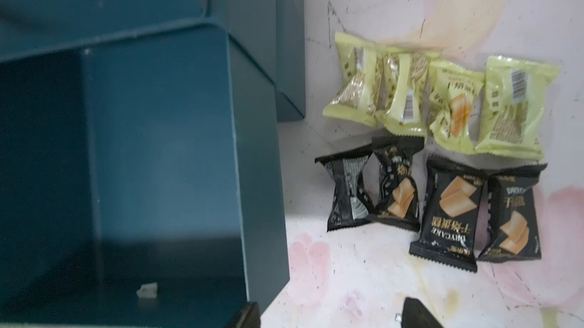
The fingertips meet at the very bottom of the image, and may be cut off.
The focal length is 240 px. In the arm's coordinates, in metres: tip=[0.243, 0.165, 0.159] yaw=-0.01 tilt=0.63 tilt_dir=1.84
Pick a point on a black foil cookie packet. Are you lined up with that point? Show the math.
Black foil cookie packet: at (352, 204)
Where the gripper would land, going straight down: (358, 255)
Error right in the picture ≈ -0.002 m
Error up in the picture ≈ 0.045 m
Picture right, in the arm's axes = (cos(yaw), sin(yaw)) = (cos(-0.01), sin(-0.01)) = (1.000, -0.010)
Picture up, in the arm's axes = (-sin(yaw), cos(yaw)) = (0.010, 1.000)
Move = error right * picture right + error up * picture up = -0.002 * (1.000, -0.010) + 0.045 * (0.010, 1.000) = (-0.002, 0.045) m
New position = tip + move = (0.243, 0.165) + (-0.002, 0.045) = (0.241, 0.210) m
Distance to move = sqrt((-0.002)^2 + 0.045^2) = 0.045 m
Lined up (within 0.02 m)? 0.045 >= 0.02, so no
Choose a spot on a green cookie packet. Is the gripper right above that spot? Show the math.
Green cookie packet: at (517, 80)
Where the gripper would land, going straight down: (358, 255)
Error right in the picture ≈ 0.136 m
Error up in the picture ≈ 0.142 m
Picture right, in the arm's axes = (cos(yaw), sin(yaw)) = (cos(-0.01), sin(-0.01)) = (1.000, -0.010)
Picture up, in the arm's axes = (-sin(yaw), cos(yaw)) = (0.010, 1.000)
Move = error right * picture right + error up * picture up = 0.136 * (1.000, -0.010) + 0.142 * (0.010, 1.000) = (0.137, 0.141) m
New position = tip + move = (0.243, 0.165) + (0.137, 0.141) = (0.380, 0.306) m
Distance to move = sqrt(0.137^2 + 0.141^2) = 0.197 m
Lined up (within 0.02 m)? 0.197 >= 0.02, so no
